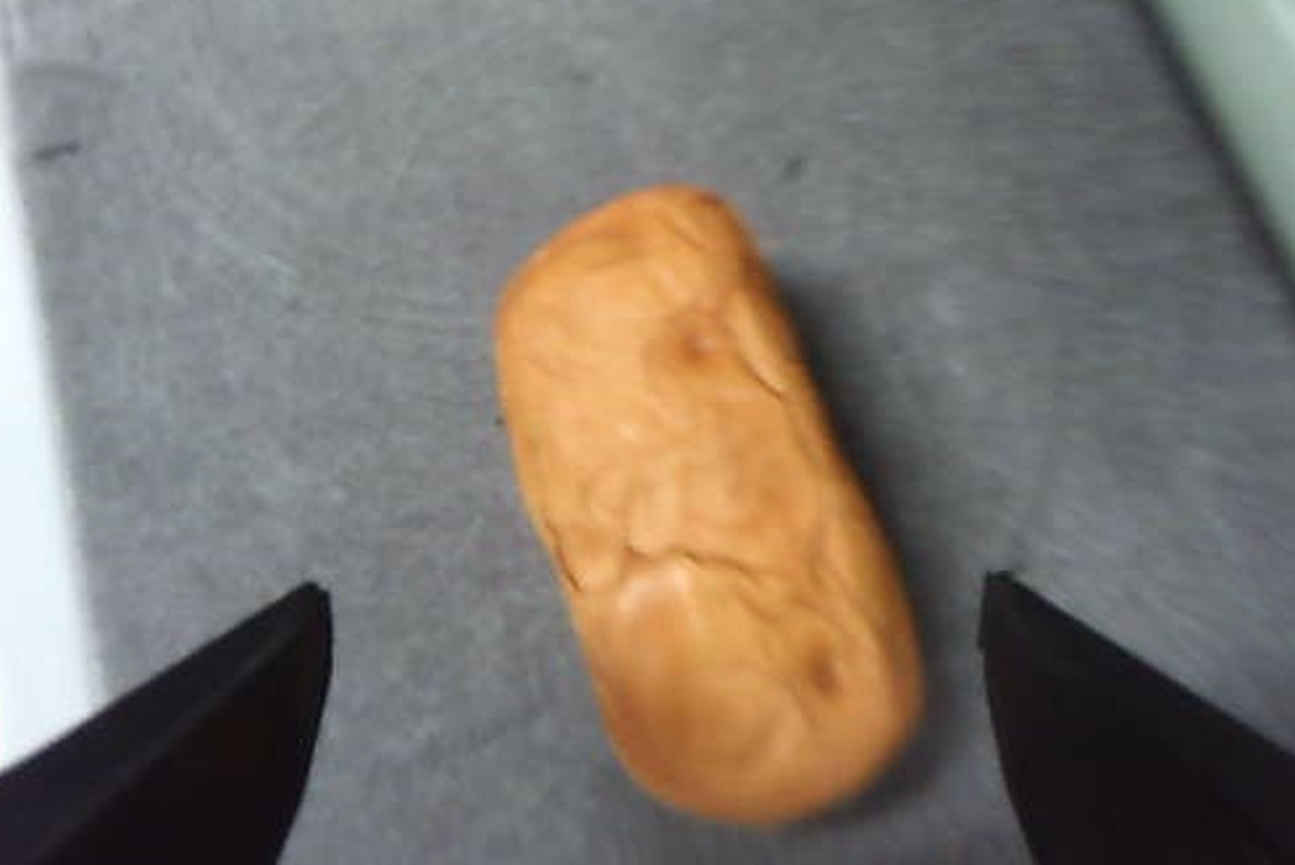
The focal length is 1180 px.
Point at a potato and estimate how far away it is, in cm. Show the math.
Position in the image: (697, 500)
Endpoints: (590, 214), (813, 812)
Span in pixels = √((813 − 590)² + (812 − 214)²) = 638 px
Real span ≈ 9.1 cm
Depth = focal length × real span ÷ span in pixels = 1180 × 9.1 ÷ 638 = 16.8 cm
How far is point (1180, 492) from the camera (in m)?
0.203
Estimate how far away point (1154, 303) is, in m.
0.215
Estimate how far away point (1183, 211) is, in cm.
22.1
